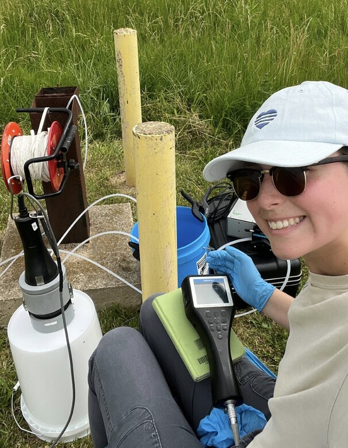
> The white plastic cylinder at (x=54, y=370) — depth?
roughly 1.72 metres
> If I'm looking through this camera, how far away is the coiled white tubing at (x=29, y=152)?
roughly 1.66 metres
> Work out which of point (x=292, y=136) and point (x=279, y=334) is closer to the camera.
point (x=292, y=136)
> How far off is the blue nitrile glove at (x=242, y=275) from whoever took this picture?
roughly 1.89 metres
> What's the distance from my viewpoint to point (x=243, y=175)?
roughly 1.37 metres
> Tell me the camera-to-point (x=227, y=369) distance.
roughly 1.52 metres
